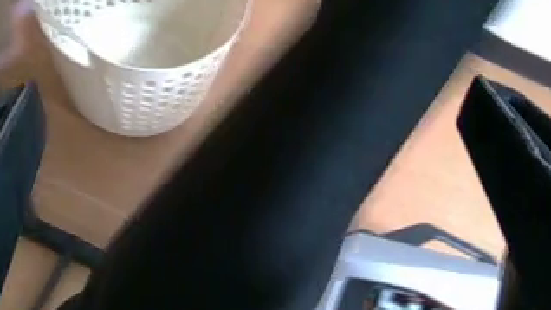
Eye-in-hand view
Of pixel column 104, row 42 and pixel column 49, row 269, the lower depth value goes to pixel column 49, row 269.
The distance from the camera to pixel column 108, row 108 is 108cm.
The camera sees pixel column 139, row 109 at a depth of 107cm.
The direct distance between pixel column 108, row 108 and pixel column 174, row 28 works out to 34cm.
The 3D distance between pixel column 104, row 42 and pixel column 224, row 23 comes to 31cm.
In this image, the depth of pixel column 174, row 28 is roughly 134cm.
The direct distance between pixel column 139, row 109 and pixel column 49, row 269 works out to 36cm.
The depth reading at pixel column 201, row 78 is 106cm.
